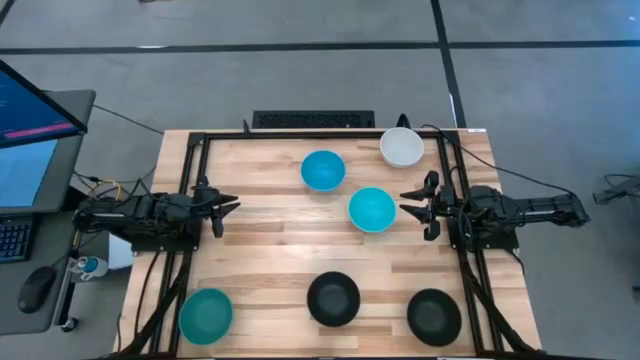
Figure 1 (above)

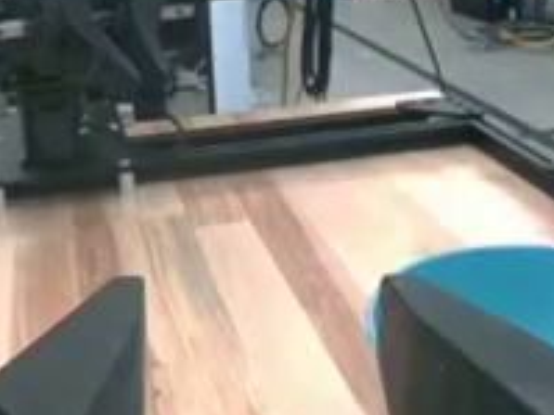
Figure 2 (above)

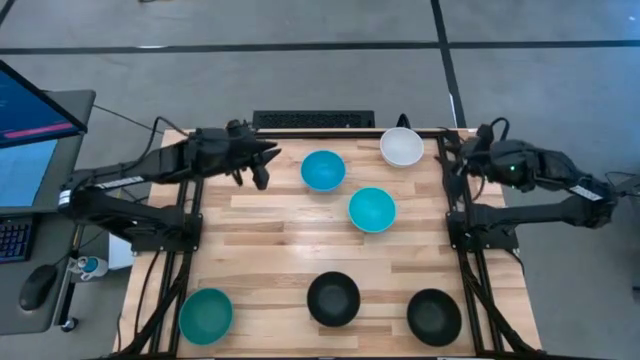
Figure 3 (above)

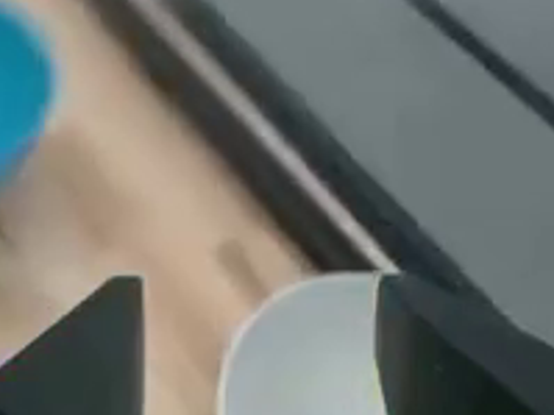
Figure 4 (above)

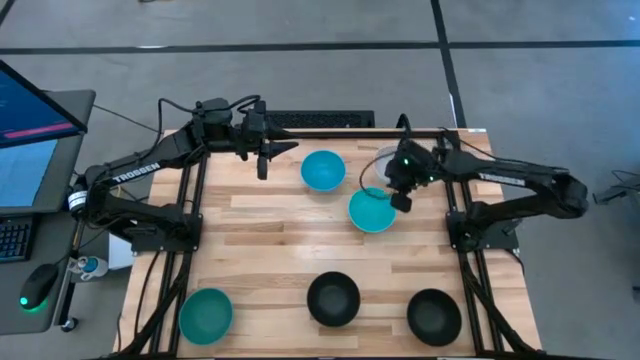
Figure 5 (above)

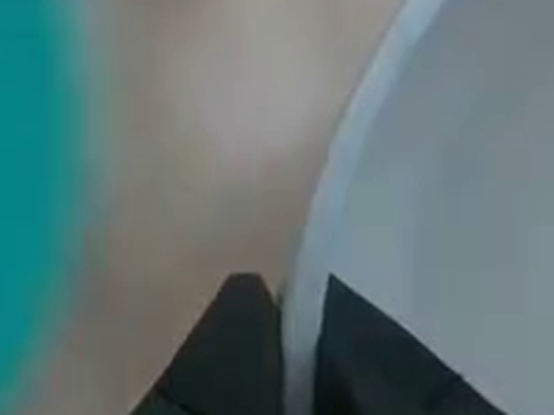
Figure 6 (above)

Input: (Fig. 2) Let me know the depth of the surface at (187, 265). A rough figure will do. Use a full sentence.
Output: The depth of the surface at (187, 265) is 61 centimetres.
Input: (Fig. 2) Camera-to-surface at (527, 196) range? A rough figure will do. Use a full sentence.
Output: The depth of the surface at (527, 196) is 71 centimetres.
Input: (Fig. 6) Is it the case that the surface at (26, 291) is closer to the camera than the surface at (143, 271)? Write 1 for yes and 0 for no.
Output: 1
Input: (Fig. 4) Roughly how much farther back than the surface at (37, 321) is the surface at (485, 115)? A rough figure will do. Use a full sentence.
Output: The range offset of the surface at (485, 115) beyond the surface at (37, 321) is 158 centimetres.
